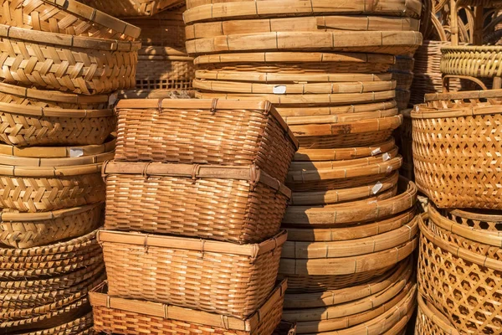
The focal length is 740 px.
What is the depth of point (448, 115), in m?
1.730
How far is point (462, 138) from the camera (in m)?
1.713
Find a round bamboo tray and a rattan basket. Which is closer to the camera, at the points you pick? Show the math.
Round bamboo tray: pixel (310, 43), depth ≈ 168.4 cm
Rattan basket: pixel (200, 265), depth ≈ 147.2 cm
Depths: 147.2 < 168.4
Answer: rattan basket
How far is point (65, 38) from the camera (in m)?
1.563
